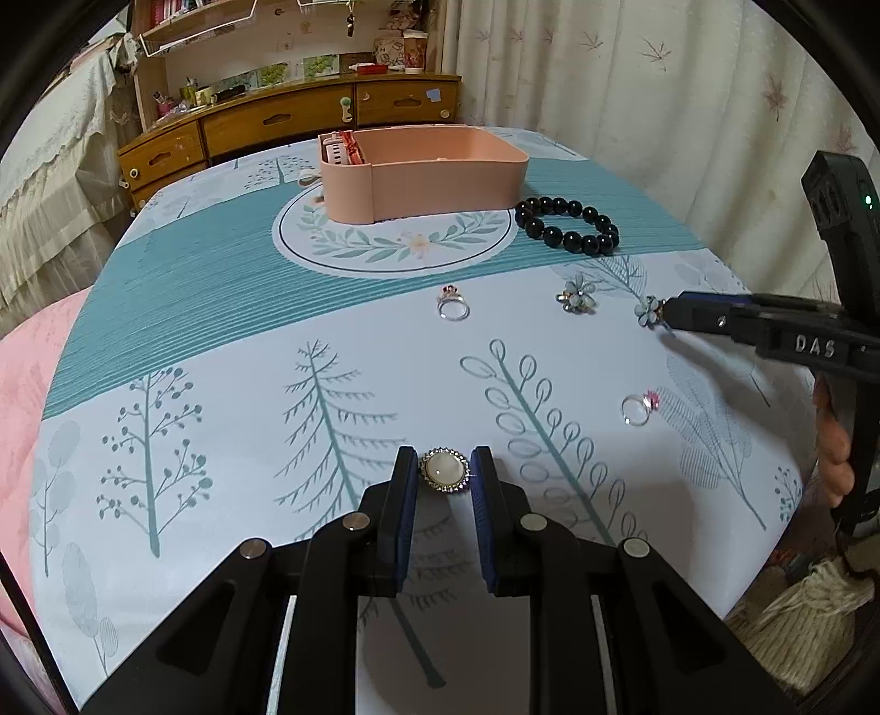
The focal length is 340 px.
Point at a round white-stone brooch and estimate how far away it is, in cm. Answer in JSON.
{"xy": [444, 471], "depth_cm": 12.8}
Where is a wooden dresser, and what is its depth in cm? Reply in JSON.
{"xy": [286, 119], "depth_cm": 74.9}
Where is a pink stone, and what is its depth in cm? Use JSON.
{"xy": [639, 408], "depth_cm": 15.3}
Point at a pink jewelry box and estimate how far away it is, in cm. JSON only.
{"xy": [424, 174], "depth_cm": 21.9}
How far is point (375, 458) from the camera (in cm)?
13.2
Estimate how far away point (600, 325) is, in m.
0.186
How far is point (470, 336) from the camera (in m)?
0.174
